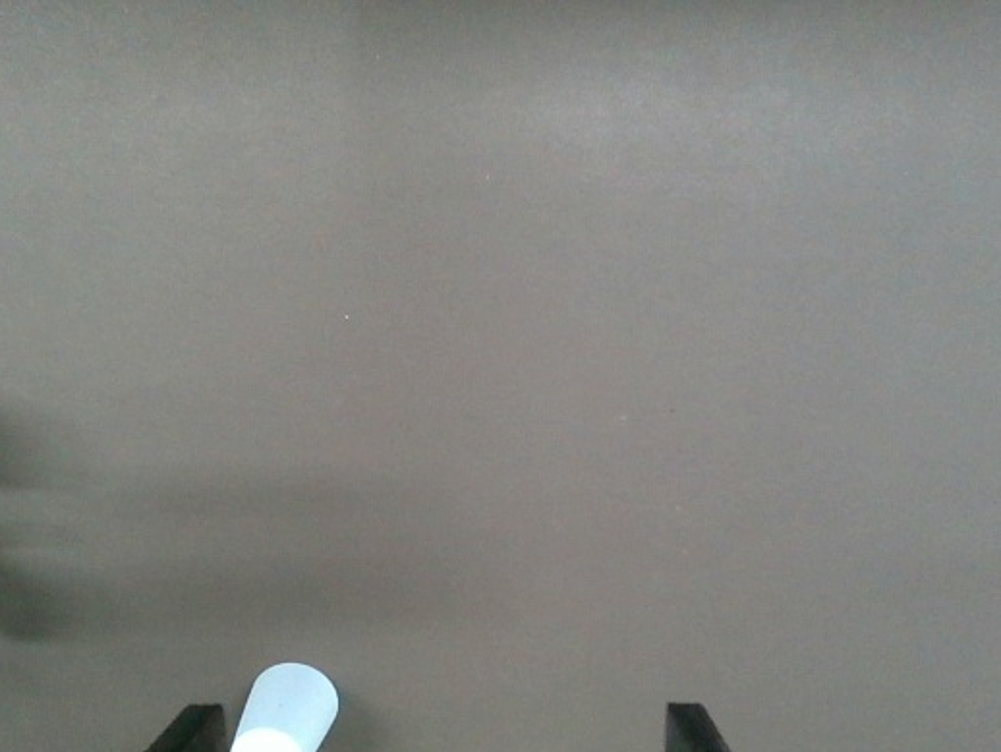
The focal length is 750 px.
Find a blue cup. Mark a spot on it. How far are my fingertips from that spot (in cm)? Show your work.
Where the fingertips would meet: pixel (431, 739), depth ~ 16.4 cm
Blue cup: pixel (283, 723), depth ~ 56.5 cm
Forward = object depth - fingertip depth = 56.5 - 16.4 = 40.1 cm
Right of the fingertips ~ -13.9 cm
Down from the fingertips ~ 13.5 cm
Total distance = sqrt(forward**2 + right**2 + down**2) = sqrt(40.1**2 + (-13.9)**2 + 13.5**2) = 44.5 cm
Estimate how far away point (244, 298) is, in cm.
55.3
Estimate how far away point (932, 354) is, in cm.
56.0
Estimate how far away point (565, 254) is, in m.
0.543
